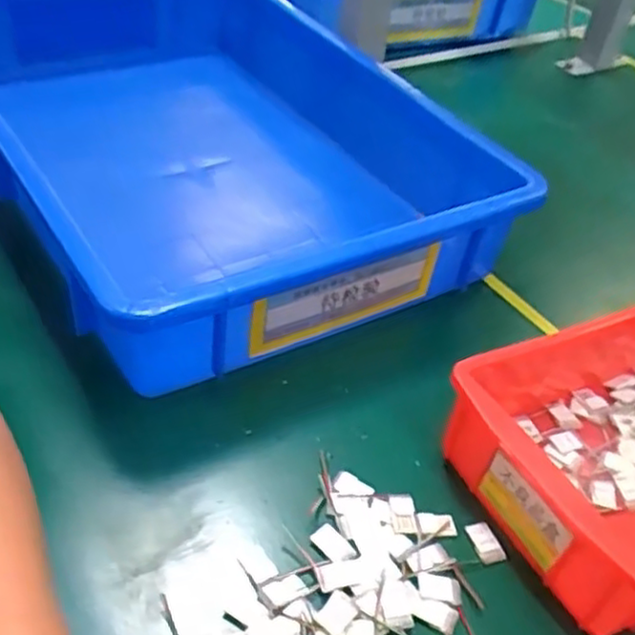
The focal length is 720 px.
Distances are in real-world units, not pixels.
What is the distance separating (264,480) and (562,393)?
0.18 metres

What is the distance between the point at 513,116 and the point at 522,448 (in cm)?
55.7

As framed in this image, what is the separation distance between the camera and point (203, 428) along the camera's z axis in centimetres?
37.3

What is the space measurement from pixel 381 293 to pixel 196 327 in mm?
131

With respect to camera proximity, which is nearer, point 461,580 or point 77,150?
point 461,580

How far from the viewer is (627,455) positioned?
386 mm

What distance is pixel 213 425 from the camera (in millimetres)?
375

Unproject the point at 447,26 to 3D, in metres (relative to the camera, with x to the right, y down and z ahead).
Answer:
(0.137, -0.308, 0.798)

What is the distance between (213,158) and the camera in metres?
0.55

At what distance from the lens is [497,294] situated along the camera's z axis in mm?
500

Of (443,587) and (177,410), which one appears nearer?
(443,587)

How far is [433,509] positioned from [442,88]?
20.48 inches

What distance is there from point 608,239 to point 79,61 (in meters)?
0.55

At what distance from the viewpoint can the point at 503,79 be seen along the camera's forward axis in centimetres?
80.2

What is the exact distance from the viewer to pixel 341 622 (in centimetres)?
29.3

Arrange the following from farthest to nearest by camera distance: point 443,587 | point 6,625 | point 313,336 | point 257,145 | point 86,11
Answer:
point 86,11 → point 257,145 → point 313,336 → point 443,587 → point 6,625

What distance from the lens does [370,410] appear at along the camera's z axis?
40.0 cm

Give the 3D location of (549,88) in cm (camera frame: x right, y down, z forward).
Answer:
(25.0, -24.5, 80.8)

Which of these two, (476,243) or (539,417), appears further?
(476,243)

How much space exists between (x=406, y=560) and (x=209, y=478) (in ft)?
0.34

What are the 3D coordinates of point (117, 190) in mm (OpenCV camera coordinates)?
(-148, -93, 535)

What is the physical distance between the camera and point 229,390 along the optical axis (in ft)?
1.30

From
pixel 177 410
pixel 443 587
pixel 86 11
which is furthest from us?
pixel 86 11
